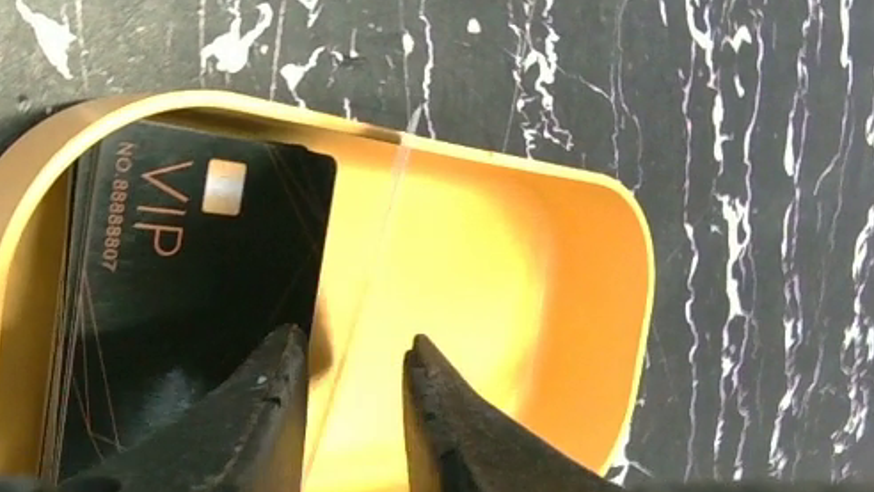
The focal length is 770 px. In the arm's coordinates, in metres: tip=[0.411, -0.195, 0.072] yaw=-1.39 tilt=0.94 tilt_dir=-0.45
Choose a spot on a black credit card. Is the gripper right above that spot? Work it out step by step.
Black credit card: at (201, 206)
Going straight down, the gripper lands at: (272, 307)
Gap right in the picture ≈ -0.017 m
Gap up in the picture ≈ 0.023 m
Picture right, in the arm's axes = (cos(yaw), sin(yaw)) = (cos(-1.39), sin(-1.39)) = (0.180, -0.984)
Picture up, in the arm's axes = (-sin(yaw), cos(yaw)) = (0.984, 0.180)
Move = gap right * picture right + gap up * picture up = -0.017 * (0.180, -0.984) + 0.023 * (0.984, 0.180) = (0.020, 0.021) m
New position = tip + move = (0.411, -0.195) + (0.020, 0.021) = (0.431, -0.174) m
Length of the move = sqrt(0.020^2 + 0.021^2) = 0.029 m
Lined up (within 0.02 m)? 0.029 >= 0.02, so no
